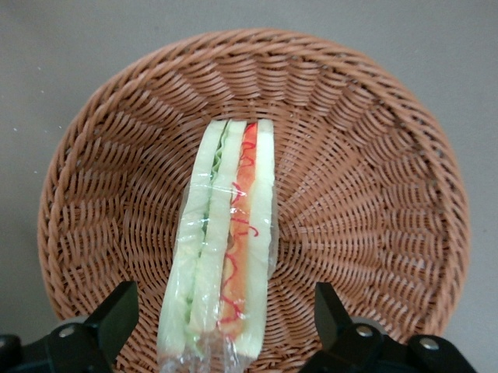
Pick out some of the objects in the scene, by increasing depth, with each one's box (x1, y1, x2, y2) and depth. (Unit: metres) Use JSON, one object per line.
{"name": "wrapped sandwich", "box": [157, 120, 278, 371], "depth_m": 0.139}
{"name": "brown wicker basket", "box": [38, 29, 469, 372], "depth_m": 0.241}

